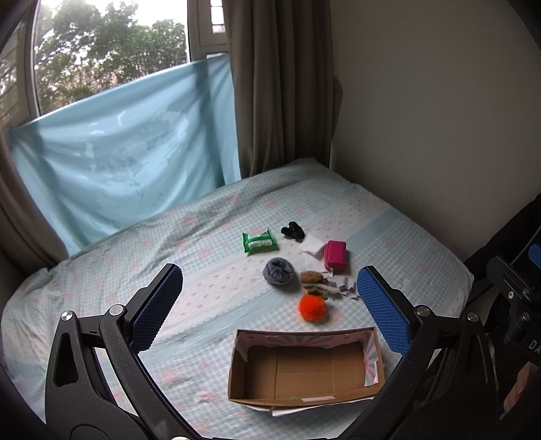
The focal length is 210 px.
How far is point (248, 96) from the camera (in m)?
0.825
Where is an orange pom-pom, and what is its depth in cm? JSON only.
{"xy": [312, 309], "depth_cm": 47.5}
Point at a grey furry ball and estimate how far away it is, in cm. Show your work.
Pixel: (279, 271)
Endpoints: (262, 270), (294, 270)
Span in pixels = 294 - 262 = 32 px
Real span ~ 8.9 cm
Depth = focal length * real span / span in pixels = 210 * 8.9 / 32 = 58.4 cm
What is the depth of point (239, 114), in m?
0.891
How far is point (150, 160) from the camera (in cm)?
88.8
